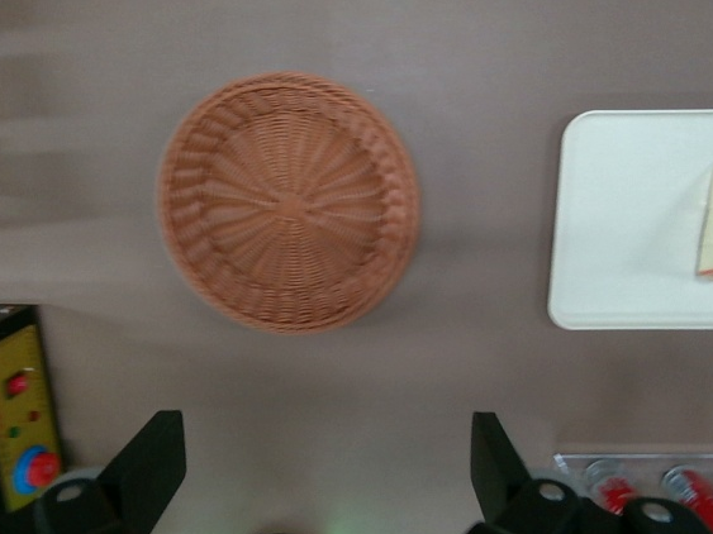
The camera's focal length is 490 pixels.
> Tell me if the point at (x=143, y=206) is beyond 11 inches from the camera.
yes
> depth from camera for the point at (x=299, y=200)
58.5 centimetres
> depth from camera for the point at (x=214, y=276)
59.5 centimetres
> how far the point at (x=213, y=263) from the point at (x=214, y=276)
1.6 centimetres
